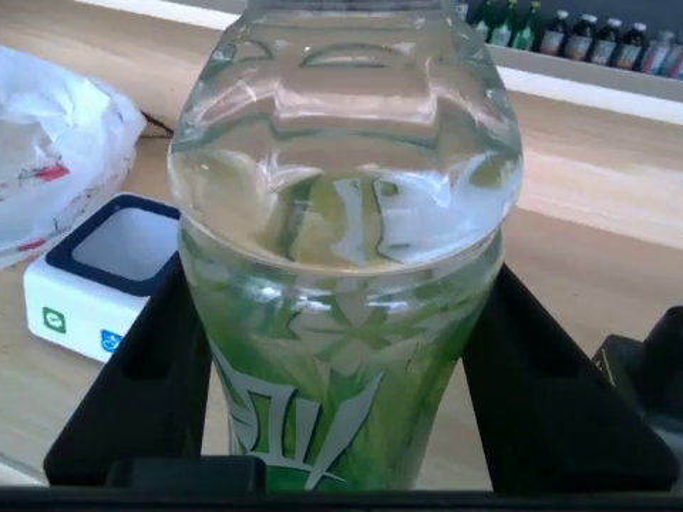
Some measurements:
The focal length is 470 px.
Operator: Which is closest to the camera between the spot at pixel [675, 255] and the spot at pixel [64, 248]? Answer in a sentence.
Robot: Of the spot at pixel [64, 248] and the spot at pixel [675, 255], the one nearer the lens is the spot at pixel [64, 248].
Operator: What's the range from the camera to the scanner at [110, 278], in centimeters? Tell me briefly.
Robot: The scanner at [110, 278] sits 27.8cm from the camera.
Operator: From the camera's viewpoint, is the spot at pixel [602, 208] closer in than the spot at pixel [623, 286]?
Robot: nope
